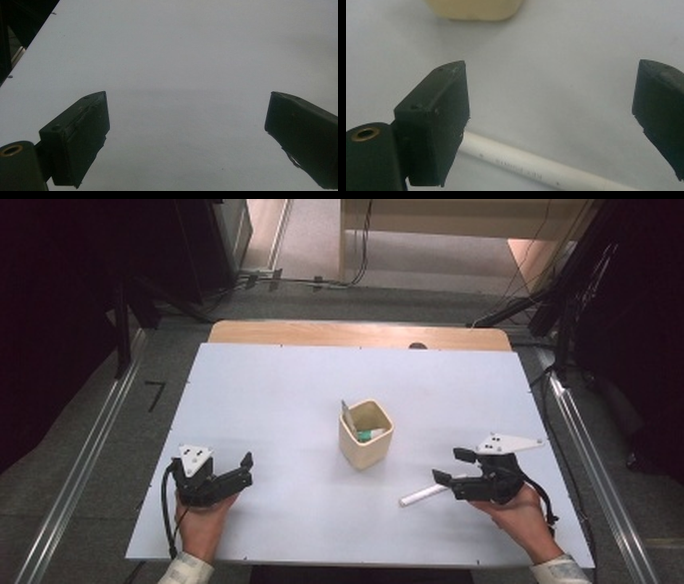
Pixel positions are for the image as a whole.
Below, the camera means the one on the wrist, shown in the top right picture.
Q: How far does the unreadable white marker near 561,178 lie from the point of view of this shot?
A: 142 millimetres
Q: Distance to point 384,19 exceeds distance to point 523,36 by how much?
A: 40 millimetres
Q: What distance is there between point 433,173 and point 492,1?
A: 143 millimetres
